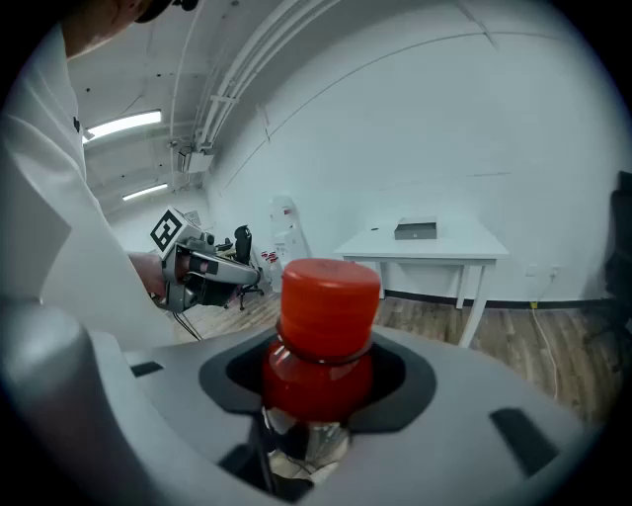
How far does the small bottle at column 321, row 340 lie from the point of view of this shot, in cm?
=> Roughly 6.1 cm.
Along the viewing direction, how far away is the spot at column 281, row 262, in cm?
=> Roughly 194.2 cm.
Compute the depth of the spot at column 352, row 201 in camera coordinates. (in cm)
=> Roughly 131.2 cm.
